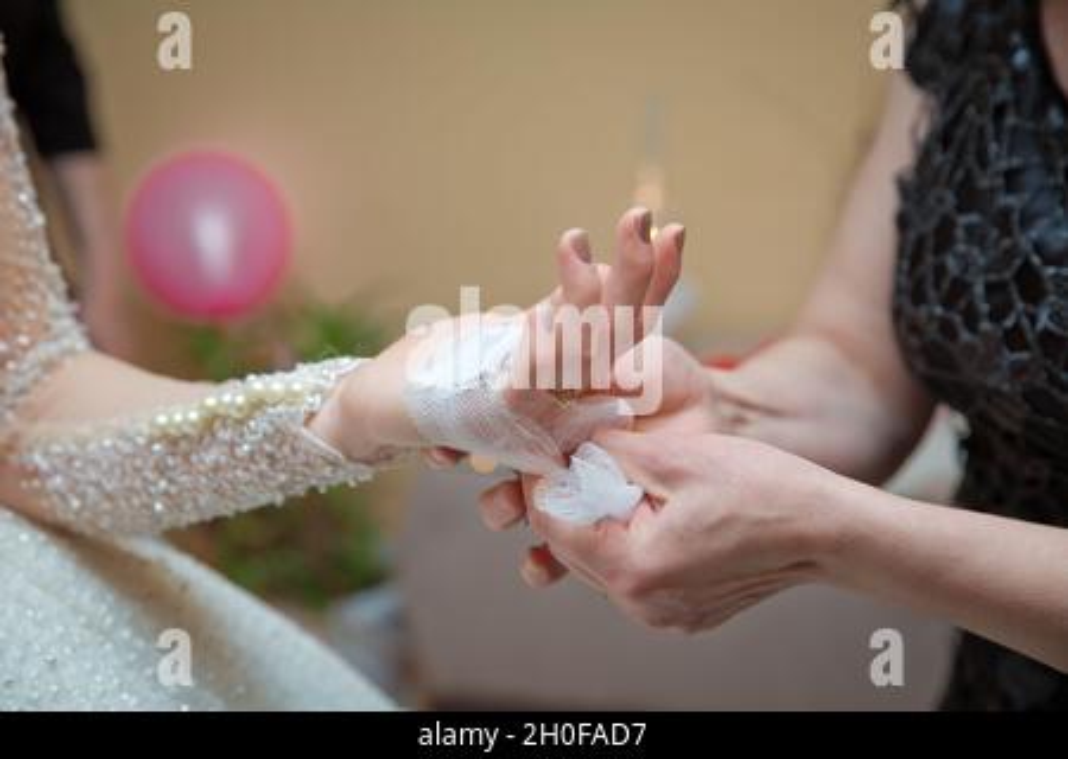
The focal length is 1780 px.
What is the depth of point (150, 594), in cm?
145.5
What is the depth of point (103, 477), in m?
1.397
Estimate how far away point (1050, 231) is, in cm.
134.1
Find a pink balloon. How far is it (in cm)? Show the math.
Position in the image: (207, 236)
Edge pixels: (160, 164), (255, 307)
Size in pixels = sqrt((255 - 160)**2 + (307 - 164)**2) = 172 px
Actual size ~ 24.0 cm
Distance from the camera = focal length * actual size / size in pixels = 1780 * 24.0 / 172 = 248.4 cm
